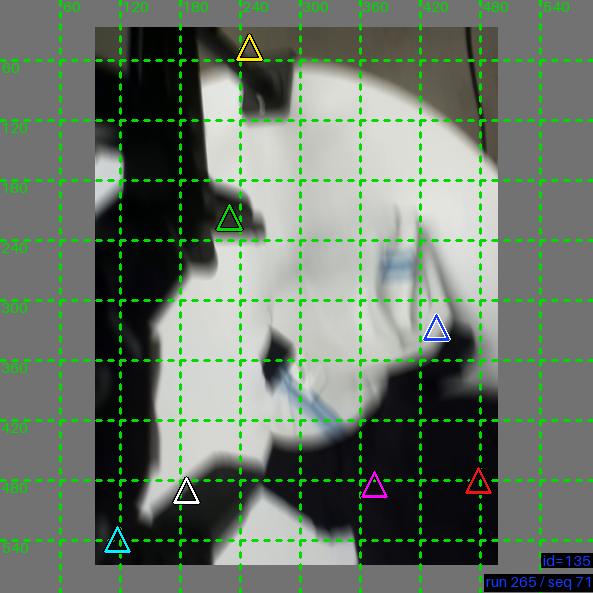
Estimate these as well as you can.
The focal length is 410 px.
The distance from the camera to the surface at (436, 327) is 444 mm.
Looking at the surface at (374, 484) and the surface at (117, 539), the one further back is the surface at (374, 484).
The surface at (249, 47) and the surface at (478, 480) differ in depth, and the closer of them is the surface at (478, 480).
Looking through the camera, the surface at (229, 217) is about 130 mm away.
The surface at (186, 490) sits 146 mm from the camera.
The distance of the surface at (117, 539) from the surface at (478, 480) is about 394 mm.
